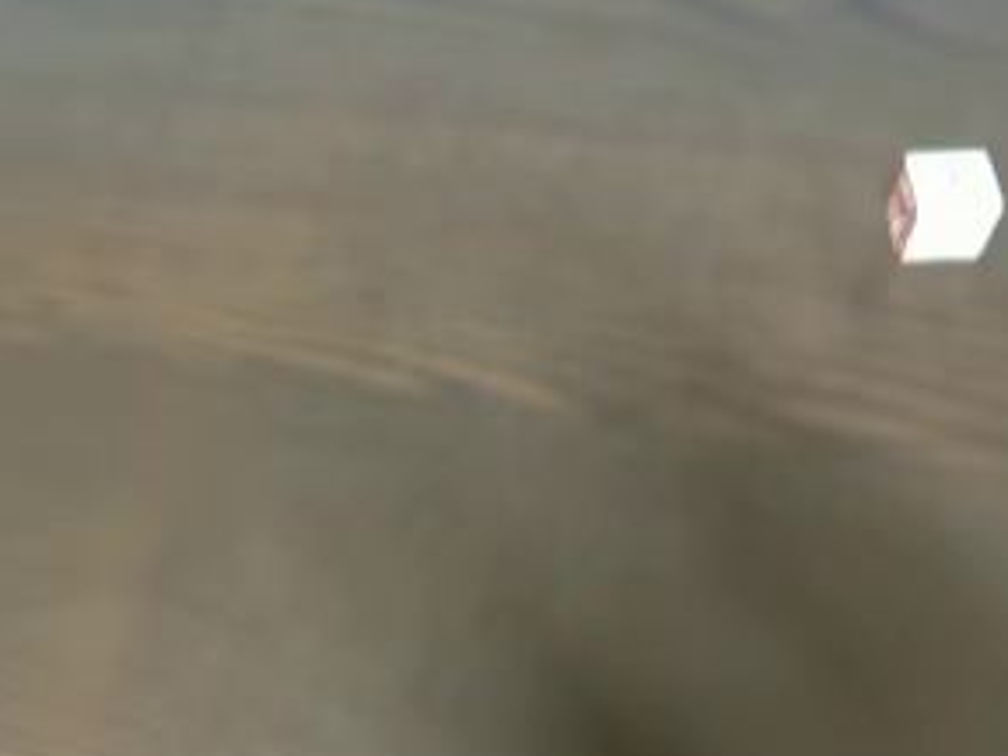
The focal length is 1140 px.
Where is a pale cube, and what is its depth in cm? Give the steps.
Location: (950, 204)
Endpoints: (945, 152), (945, 260)
Span in the image = 260 − 152 = 108 px
Physical span ≈ 4.0 cm
Depth = focal length × physical span ÷ span in the image = 1140 × 4.0 ÷ 108 = 42.2 cm
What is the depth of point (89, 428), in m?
0.436
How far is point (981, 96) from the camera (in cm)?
48.2
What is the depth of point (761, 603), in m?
0.376
